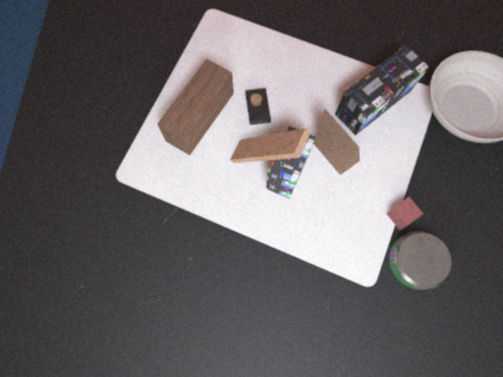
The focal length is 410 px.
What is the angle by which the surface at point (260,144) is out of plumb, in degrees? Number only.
37

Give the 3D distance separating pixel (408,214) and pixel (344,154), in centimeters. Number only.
13.4

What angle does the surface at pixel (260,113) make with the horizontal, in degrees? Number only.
0

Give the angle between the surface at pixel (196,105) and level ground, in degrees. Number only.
0

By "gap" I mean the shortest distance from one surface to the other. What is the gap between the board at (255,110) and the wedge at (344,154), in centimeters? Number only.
7.9

